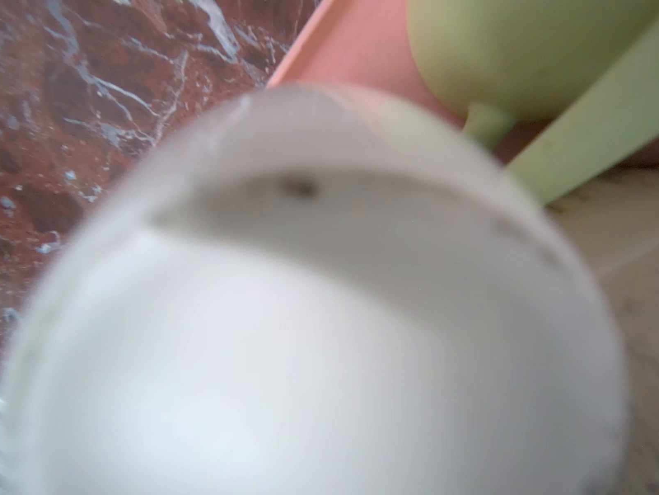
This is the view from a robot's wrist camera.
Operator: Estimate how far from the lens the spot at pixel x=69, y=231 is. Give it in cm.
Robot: Around 14.4 cm.
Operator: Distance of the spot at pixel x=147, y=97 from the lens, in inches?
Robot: I'd estimate 4.9 in.
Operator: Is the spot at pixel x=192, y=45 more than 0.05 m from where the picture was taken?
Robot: Yes
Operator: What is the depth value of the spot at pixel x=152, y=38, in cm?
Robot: Somewhere near 11.7 cm.
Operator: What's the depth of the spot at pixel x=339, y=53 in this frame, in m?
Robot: 0.109 m from the camera.
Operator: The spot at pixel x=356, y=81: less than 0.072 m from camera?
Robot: No
